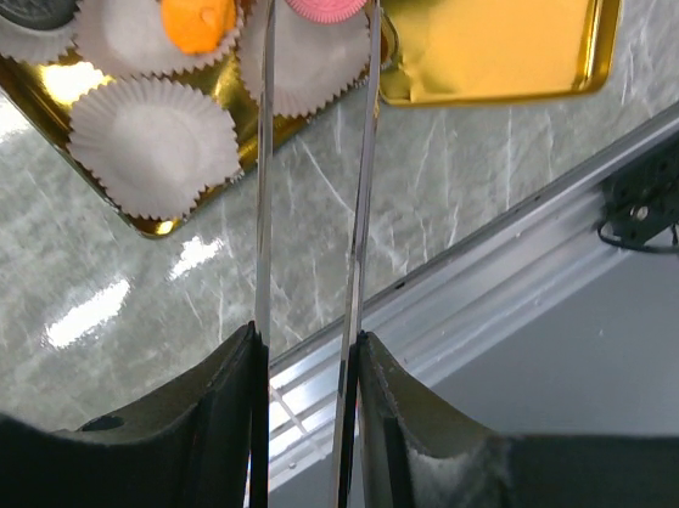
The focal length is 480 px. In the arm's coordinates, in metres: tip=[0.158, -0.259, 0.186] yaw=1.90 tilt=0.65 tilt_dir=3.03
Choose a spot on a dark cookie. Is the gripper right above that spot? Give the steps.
Dark cookie: at (37, 9)
Spot straight below the gripper: (239, 232)
Offset right in the image ≈ -0.094 m
Offset up in the image ≈ 0.119 m
Image right, in the arm's axes = (cos(yaw), sin(yaw)) = (cos(1.90), sin(1.90)) = (-0.323, 0.946)
Image up, in the arm's axes = (-sin(yaw), cos(yaw)) = (-0.946, -0.323)
Move = offset right × image right + offset up × image up = -0.094 × (-0.323, 0.946) + 0.119 × (-0.946, -0.323) = (-0.082, -0.127) m
Target = tip + move = (0.158, -0.259) + (-0.082, -0.127) = (0.076, -0.386) m
Distance to move = √((-0.082)² + (-0.127)²) = 0.151 m
Lined up (within 0.02 m)? 0.151 ≥ 0.02, so no
